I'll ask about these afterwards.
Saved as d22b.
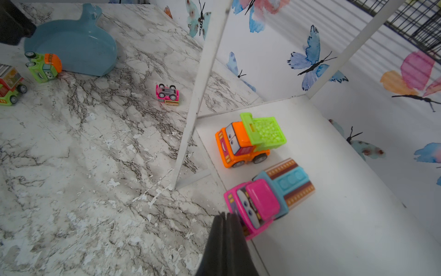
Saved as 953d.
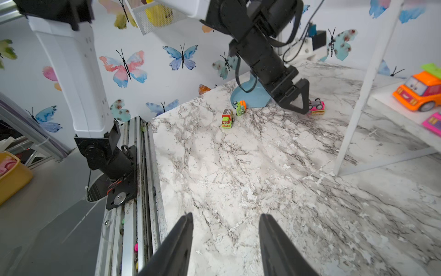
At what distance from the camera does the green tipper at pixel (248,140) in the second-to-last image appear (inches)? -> 4.1
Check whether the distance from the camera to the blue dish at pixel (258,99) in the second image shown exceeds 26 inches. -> Nope
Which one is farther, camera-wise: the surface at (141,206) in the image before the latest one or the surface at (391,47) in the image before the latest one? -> surface at (391,47) in the image before the latest one
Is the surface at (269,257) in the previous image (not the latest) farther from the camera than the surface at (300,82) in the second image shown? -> Nope
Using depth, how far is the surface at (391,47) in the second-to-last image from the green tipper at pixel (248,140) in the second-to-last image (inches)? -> 14.9
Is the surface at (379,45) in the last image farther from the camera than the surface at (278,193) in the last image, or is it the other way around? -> surface at (278,193) in the last image
